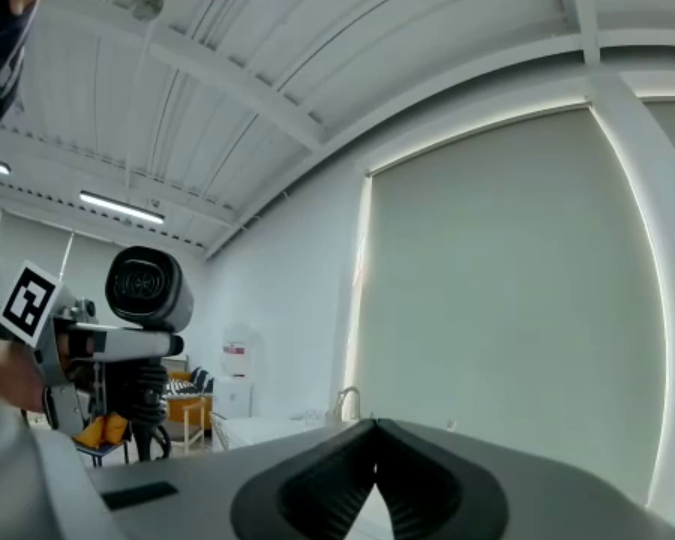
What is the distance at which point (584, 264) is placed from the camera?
645mm

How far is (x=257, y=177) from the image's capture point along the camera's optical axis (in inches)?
98.72

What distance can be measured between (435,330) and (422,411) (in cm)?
42.7

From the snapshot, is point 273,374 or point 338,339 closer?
point 338,339

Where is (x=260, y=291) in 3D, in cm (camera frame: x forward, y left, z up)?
(228.3, 78.4, -20.7)

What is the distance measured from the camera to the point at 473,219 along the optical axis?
1099 millimetres

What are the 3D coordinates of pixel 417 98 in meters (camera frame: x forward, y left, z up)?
(1.292, -0.479, 1.155)

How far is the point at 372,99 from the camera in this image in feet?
5.061

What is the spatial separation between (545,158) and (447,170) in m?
0.586

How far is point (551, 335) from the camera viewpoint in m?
0.669

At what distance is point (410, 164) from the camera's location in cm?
155.9

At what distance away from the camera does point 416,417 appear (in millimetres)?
955

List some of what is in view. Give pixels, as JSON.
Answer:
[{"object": "hair dryer", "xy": [146, 290]}]

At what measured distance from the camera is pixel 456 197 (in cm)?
121.4

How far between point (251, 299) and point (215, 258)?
7.405ft

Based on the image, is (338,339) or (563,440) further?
(338,339)

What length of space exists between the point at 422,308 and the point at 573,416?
2.895 feet

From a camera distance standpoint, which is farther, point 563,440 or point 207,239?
point 207,239
